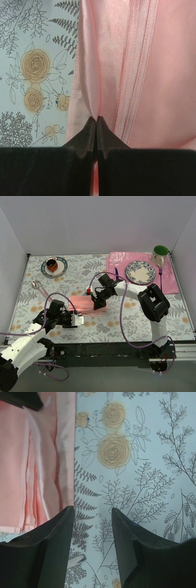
- distance from camera to the napkin at (11, 473)?
- About 23.3 cm.
- Please determine how far apart pixel (138, 449) and the napkin at (11, 473) are.
- approx 18.4 cm
- what's the real distance pixel (152, 465) to pixel (17, 406)
- They're about 16.3 cm apart.
- depth of pixel (112, 567)
- Close to 21.0 cm.
- Is pixel (5, 432) less than 46 cm out from the lens? Return a boolean.
- True
- Depth reading at pixel (138, 449)?
- 18.3 cm from the camera.
- What's the depth to pixel (152, 465)?
- Its depth is about 18.1 cm.
- Can you tell how far pixel (113, 455) is from the camera?
- Close to 19.3 cm.
